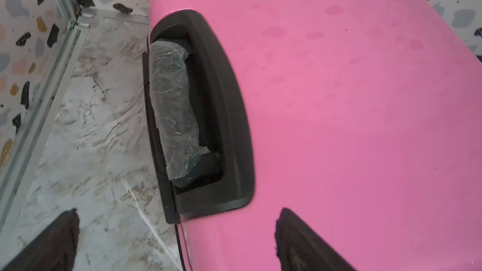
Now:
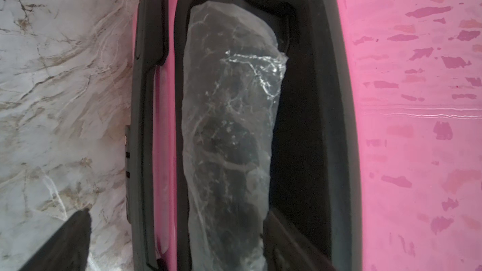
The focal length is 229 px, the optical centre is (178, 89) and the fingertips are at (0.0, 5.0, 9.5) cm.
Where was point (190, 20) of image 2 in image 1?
[149, 54]
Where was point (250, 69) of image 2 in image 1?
[168, 59]
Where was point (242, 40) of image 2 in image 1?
[159, 50]
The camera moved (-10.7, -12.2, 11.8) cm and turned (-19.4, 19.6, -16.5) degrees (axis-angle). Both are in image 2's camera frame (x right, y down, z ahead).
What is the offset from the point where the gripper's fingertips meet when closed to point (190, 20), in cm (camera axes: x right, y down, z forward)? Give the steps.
In image 1: (149, 54)
Lens distortion: small
Corrected for the turn = (149, 54) rotated by (19.4, -19.6, 16.5) degrees = (80, -64)
Parallax in x = 80 - 190 = -110 px
Pixels from centre = 80 - 178 = -98 px
Depth = (focal length * move right - pixels from centre * move ahead) / parallax = (229 * (-10.7) - (-98) * 11.8) / (-110) = (-2450.3 - (-1156.4)) / (-110) = -1293.9 / (-110) = 11.8 cm
Right of the camera ≈ 0.7 cm
Down from the camera ≈ -3.3 cm
Offset = (right, down, depth) - fingertips = (0.7, -3.3, 11.8) - (0.0, 5.0, 9.5) = (0.7, -8.3, 2.3) cm
Between the fingers? no
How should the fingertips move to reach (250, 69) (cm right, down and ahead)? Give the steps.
In image 1: (168, 59)
Lens distortion: small
Corrected for the turn = (168, 59) rotated by (19.4, -19.6, 16.5) degrees = (103, -47)
Parallax in x = 103 - 250 = -147 px
Pixels from centre = 103 - 178 = -75 px
Depth = (focal length * move right - pixels from centre * move ahead) / parallax = (229 * (-10.7) - (-75) * 11.8) / (-147) = (-2450.3 - (-885)) / (-147) = -1565.3 / (-147) = 10.6 cm
Right of the camera = (x - centre x) * depth / focal length = (250 - 178) * 10.6 / 229 = 3.3 cm
Down from the camera = (y - centre y) * depth / focal length = (69 - 89) * 10.6 / 229 = -0.9 cm
Offset = (right, down, depth) - fingertips = (3.3, -0.9, 10.6) - (0.0, 5.0, 9.5) = (3.3, -5.9, 1.1) cm
Between the fingers? no
